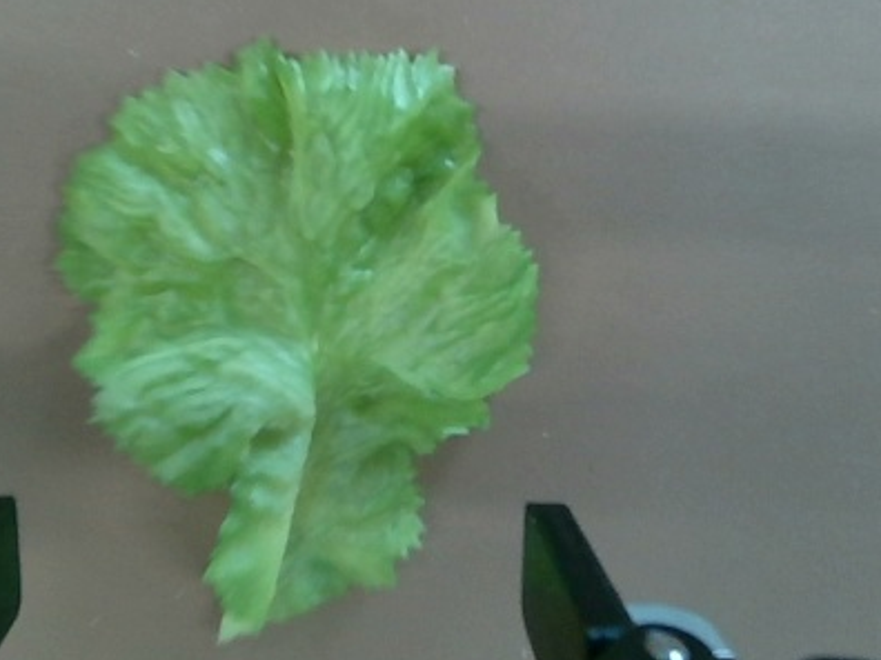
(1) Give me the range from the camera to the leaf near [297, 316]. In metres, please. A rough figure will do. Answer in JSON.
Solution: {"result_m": 0.22}
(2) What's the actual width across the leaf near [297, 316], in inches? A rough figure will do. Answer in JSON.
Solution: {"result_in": 4}
